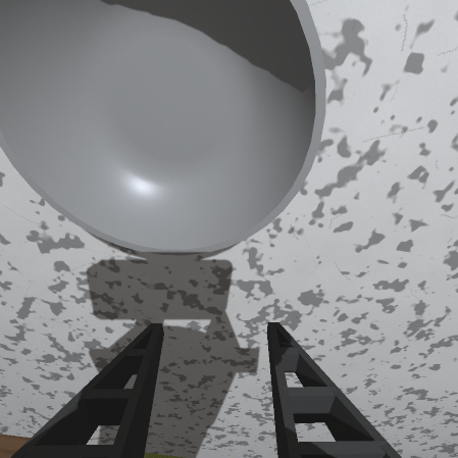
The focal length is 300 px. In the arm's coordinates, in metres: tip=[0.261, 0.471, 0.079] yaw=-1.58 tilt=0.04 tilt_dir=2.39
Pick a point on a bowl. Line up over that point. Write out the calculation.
Bowl: pixel (154, 111)
Spot straight below the gripper: (223, 234)
Error right in the picture ≈ -0.025 m
Error up in the picture ≈ 0.041 m
Picture right, in the arm's axes = (cos(yaw), sin(yaw)) = (cos(-1.58), sin(-1.58)) = (-0.009, -1.000)
Picture up, in the arm's axes = (-sin(yaw), cos(yaw)) = (1.000, -0.009)
Move = error right · picture right + error up · picture up = -0.025 · (-0.009, -1.000) + 0.041 · (1.000, -0.009) = (0.041, 0.025) m
Target = tip + move = (0.261, 0.471) + (0.041, 0.025) = (0.302, 0.496) m
Length of the move = √(0.041² + 0.025²) = 0.048 m
Lined up before the move (within 0.02 m)? 0.048 ≥ 0.02, so no
